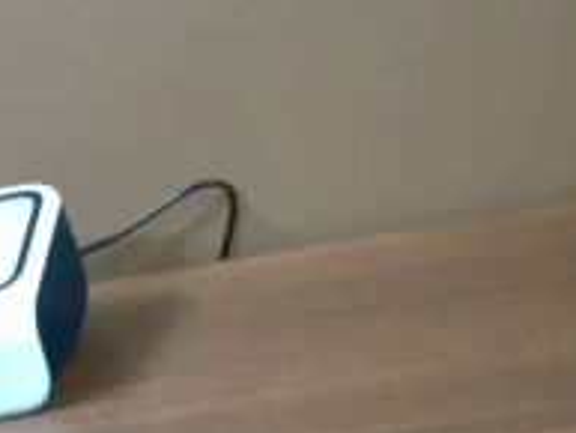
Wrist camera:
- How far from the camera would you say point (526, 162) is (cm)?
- Its depth is about 61.7 cm.
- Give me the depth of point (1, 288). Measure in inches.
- I'd say 20.7 in.
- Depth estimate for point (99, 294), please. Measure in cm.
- 65.5 cm or so.
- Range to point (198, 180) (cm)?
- That's 64.6 cm.
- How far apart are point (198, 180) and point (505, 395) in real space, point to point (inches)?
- I get 11.1 in.
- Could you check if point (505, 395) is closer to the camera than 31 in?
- yep
